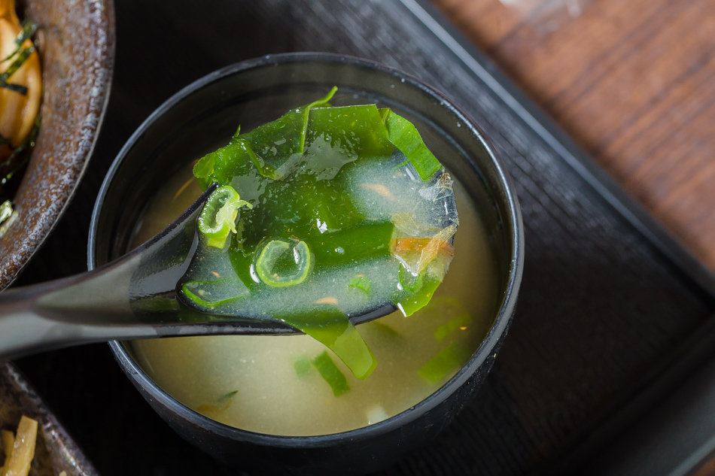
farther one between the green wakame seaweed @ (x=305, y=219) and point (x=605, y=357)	point (x=605, y=357)
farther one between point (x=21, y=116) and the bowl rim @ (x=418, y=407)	point (x=21, y=116)
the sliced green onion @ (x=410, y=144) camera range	22.8 centimeters
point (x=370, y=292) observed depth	22.4 centimeters
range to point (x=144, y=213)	25.3 centimeters
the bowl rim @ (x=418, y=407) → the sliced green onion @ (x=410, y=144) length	6.0 centimeters
